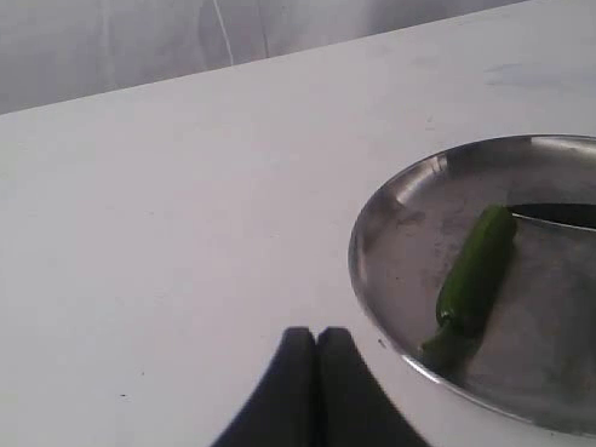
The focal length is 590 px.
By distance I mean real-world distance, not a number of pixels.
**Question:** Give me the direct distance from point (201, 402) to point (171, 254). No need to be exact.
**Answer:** 13 centimetres

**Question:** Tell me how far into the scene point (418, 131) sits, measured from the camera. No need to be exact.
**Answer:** 49 centimetres

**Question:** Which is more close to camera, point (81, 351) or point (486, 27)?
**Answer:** point (81, 351)

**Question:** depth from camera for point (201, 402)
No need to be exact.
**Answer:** 30 centimetres

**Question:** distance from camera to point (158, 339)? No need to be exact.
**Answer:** 34 centimetres

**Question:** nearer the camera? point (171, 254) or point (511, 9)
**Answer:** point (171, 254)

